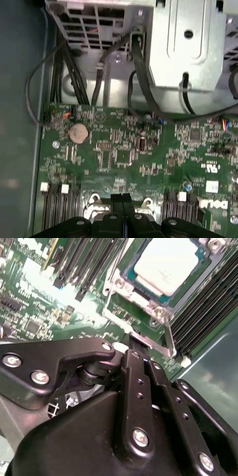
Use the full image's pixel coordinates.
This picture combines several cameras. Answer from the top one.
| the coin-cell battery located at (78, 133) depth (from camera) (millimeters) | 200 |
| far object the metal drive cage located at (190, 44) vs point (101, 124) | point (101, 124) |
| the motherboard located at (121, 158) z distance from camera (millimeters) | 208 |
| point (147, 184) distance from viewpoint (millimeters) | 208 |
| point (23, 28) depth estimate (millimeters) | 152 |
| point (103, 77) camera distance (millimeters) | 224 |
